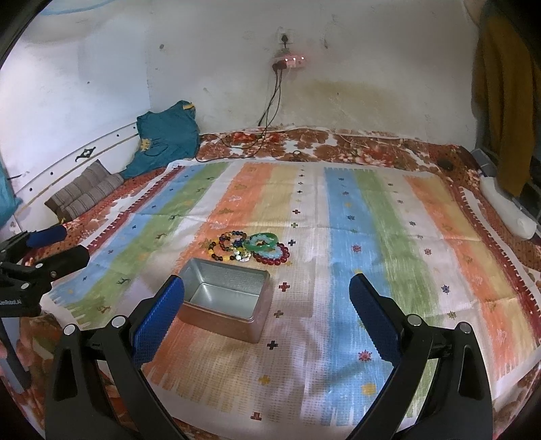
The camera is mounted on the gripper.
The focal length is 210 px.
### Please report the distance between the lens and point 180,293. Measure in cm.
10.2 cm.

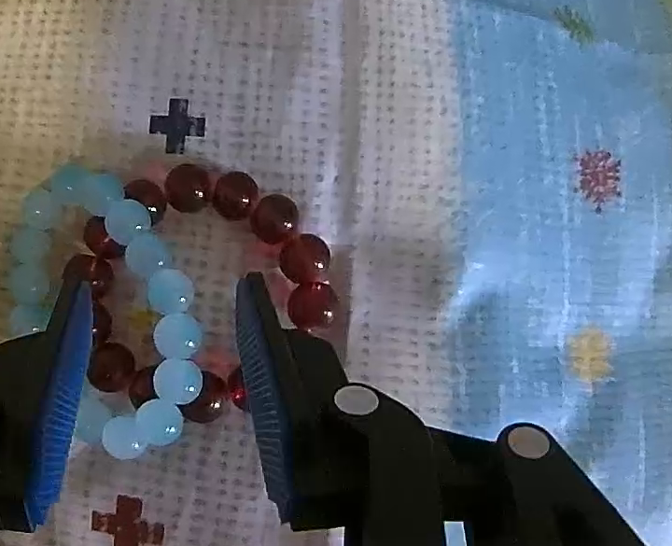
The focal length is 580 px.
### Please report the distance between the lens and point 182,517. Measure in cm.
14.2 cm.

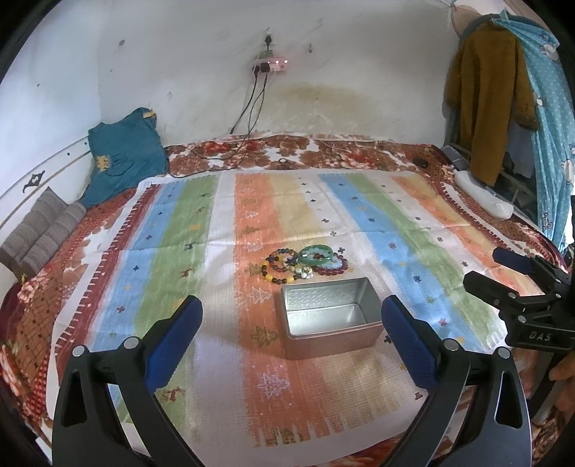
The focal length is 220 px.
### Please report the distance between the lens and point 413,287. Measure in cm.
40.3 cm.

